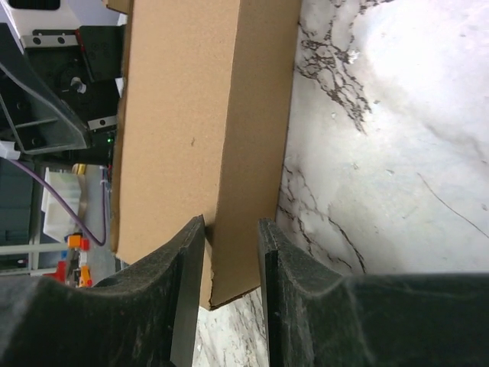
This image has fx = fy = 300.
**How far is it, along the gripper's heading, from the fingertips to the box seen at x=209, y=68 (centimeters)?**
5.8cm.

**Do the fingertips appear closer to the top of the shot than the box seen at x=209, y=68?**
No.

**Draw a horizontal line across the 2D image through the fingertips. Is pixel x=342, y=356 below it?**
Yes.

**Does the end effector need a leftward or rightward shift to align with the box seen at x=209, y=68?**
Left.

